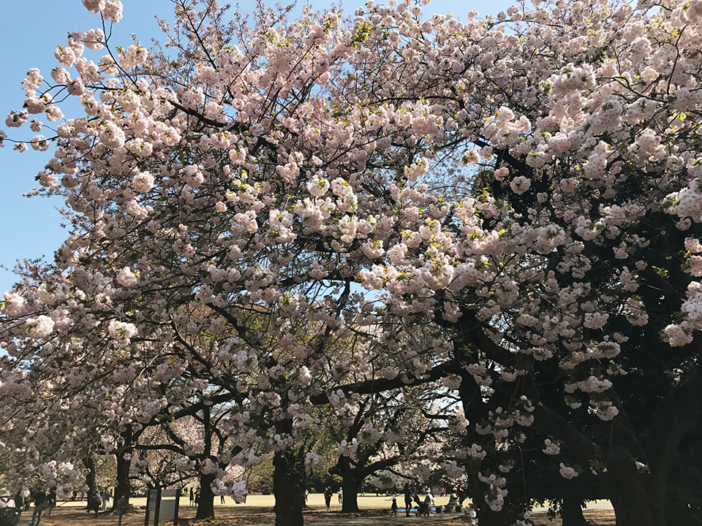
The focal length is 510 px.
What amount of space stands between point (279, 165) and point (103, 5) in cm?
296

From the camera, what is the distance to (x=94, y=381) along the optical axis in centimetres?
798

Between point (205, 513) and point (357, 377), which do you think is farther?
point (205, 513)

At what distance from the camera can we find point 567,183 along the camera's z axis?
8.09 meters

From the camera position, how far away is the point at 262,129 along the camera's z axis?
7.41 meters

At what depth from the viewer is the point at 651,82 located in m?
5.24

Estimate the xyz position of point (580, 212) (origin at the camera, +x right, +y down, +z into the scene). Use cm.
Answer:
(306, -68, 677)

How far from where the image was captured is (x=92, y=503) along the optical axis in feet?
93.9

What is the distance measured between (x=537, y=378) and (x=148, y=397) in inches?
296

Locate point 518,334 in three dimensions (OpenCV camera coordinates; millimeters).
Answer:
(3060, 1319, 9273)

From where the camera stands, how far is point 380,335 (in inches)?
278

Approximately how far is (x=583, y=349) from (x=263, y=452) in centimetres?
540

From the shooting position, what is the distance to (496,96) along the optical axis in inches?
421

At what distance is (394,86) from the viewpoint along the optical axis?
1032cm

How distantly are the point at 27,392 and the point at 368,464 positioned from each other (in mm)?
16358

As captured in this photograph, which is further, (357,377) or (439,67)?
(357,377)

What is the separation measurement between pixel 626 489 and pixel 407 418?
6.80m

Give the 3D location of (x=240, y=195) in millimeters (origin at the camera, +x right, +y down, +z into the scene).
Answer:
(-1370, -842, 6305)

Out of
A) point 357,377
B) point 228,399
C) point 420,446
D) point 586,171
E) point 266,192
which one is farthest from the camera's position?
point 420,446

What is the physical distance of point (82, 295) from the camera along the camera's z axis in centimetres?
619

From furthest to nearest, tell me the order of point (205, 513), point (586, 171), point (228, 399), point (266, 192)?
point (205, 513) → point (228, 399) → point (266, 192) → point (586, 171)

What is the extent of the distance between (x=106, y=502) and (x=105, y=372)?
2741 centimetres

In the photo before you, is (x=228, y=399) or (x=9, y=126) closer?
(x=9, y=126)
